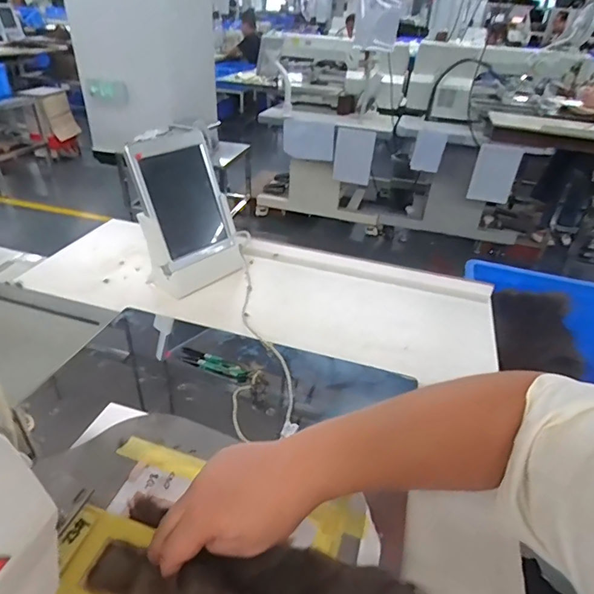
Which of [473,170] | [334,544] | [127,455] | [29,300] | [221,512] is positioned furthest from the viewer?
[473,170]

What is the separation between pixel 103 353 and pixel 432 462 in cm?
44.7

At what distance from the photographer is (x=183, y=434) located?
49.5 centimetres

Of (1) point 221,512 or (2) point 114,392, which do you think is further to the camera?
(2) point 114,392

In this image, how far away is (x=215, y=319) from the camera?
2.307 ft

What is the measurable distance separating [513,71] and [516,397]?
254.3 cm

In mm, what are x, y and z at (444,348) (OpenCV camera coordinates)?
(234, 81, 695)

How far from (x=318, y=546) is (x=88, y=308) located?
0.51 metres

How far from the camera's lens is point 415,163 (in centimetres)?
242.5

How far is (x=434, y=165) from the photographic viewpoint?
2.39 m

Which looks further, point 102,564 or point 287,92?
point 287,92

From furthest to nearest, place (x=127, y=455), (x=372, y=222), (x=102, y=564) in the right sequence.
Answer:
(x=372, y=222) > (x=127, y=455) > (x=102, y=564)

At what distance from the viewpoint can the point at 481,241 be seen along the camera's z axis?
8.807 feet

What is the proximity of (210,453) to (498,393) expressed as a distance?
0.30 metres

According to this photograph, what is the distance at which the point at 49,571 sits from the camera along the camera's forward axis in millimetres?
258

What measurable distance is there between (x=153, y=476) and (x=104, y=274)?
460 mm

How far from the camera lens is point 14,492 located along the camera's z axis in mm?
210

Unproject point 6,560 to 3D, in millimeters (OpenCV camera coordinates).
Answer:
(-137, 124, 205)

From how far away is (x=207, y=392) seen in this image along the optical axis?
1.813 feet

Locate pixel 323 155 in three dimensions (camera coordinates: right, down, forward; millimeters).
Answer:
(156, -840, 2596)

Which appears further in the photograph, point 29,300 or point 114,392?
point 29,300

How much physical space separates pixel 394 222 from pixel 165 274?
2.27 meters

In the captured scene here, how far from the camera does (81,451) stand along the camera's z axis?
468 millimetres
